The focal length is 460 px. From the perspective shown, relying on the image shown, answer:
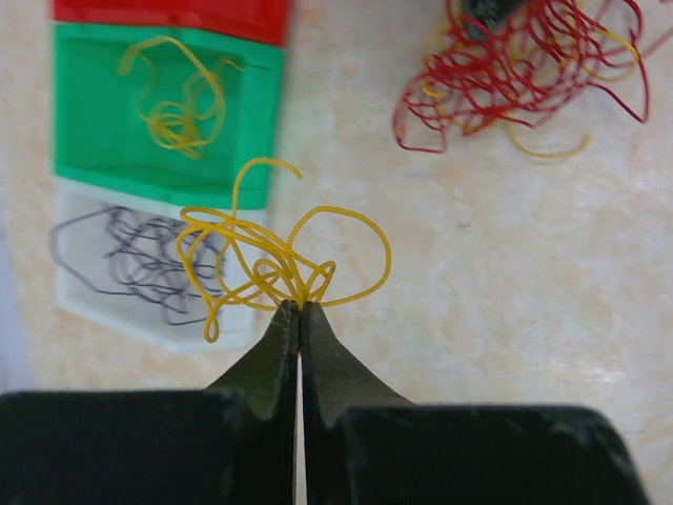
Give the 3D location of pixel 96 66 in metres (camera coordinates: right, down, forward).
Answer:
(-0.204, -0.158, 0.369)

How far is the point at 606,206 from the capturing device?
1.006ft

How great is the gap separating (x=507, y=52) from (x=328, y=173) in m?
0.15

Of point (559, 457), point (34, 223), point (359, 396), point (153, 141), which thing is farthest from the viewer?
point (34, 223)

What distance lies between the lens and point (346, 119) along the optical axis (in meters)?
0.35

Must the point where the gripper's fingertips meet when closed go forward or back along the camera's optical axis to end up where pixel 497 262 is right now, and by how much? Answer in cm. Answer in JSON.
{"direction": "forward", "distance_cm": 18.8}

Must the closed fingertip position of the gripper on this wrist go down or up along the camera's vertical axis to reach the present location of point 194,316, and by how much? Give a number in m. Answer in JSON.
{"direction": "down", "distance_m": 0.036}

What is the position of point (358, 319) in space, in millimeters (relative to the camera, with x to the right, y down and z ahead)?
(17, 56, 383)

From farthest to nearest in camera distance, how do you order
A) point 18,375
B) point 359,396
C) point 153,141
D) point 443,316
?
point 18,375 > point 153,141 > point 443,316 > point 359,396

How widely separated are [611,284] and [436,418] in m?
0.33

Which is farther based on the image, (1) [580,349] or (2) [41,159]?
(2) [41,159]

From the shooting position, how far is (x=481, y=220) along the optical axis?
33.5cm

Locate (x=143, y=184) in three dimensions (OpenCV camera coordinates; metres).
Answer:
(-0.148, -0.052, 0.337)

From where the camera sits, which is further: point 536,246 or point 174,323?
point 174,323

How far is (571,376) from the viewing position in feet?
1.10

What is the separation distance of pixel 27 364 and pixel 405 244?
524 mm

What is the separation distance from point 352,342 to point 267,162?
16.5cm

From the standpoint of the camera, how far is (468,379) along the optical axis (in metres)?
0.36

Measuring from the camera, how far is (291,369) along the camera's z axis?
0.296 ft

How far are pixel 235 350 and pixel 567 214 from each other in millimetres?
304

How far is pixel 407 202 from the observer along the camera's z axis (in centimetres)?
35.0

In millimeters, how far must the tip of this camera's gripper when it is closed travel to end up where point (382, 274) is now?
224

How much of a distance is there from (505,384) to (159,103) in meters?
0.38

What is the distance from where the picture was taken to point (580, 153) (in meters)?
0.30

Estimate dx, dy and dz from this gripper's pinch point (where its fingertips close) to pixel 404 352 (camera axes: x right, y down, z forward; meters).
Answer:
(0.066, 0.062, 0.226)

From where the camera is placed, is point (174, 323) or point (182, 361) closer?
point (174, 323)

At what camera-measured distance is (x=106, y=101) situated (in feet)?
1.27
